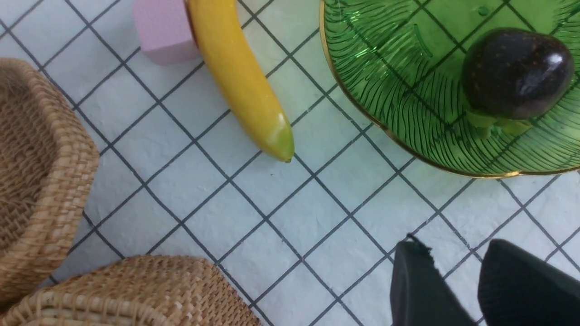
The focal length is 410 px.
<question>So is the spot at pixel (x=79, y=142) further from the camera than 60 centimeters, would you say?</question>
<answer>Nope.</answer>
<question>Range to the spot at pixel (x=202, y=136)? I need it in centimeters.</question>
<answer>31.3</answer>
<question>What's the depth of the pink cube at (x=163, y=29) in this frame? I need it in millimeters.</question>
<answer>284</answer>
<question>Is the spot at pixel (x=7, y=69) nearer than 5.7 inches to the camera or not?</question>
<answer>Nope.</answer>
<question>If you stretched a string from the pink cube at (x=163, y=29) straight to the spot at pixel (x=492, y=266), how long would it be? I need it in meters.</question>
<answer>0.256</answer>
